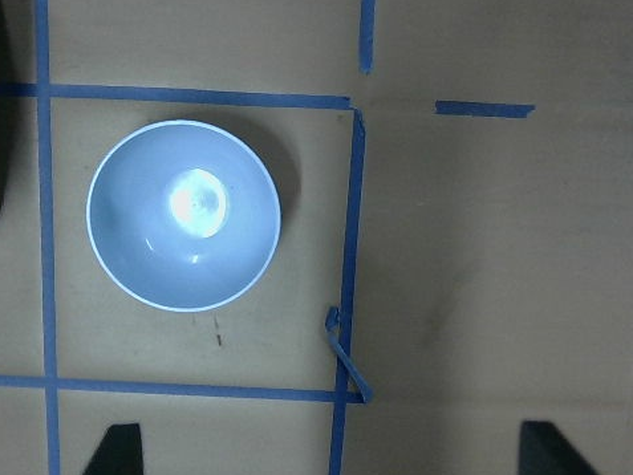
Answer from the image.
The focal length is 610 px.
The camera is separated from the point at <333, 337> by 50 cm.
The camera is separated from the point at <121, 356> by 50 cm.
Measured in 3D, the distance from the point at <333, 337> to the point at <17, 8> is 35 cm.
